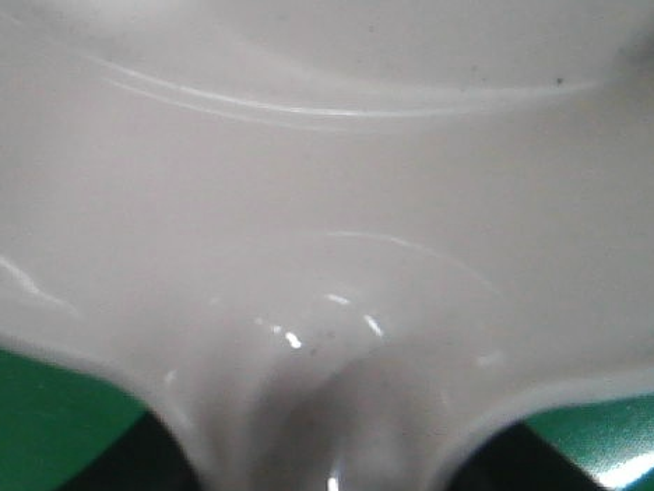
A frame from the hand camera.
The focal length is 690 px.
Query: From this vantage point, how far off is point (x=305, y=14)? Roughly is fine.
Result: approximately 10 centimetres
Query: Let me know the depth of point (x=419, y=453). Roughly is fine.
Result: approximately 9 centimetres
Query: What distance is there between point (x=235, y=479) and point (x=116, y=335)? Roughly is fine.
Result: approximately 3 centimetres
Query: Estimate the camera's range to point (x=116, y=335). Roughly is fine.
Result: approximately 11 centimetres
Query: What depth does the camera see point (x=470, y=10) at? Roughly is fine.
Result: approximately 10 centimetres
